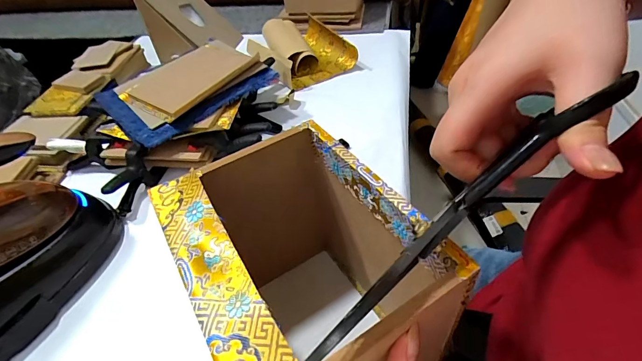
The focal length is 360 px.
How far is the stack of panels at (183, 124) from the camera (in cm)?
59.0
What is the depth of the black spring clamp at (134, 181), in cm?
49.7
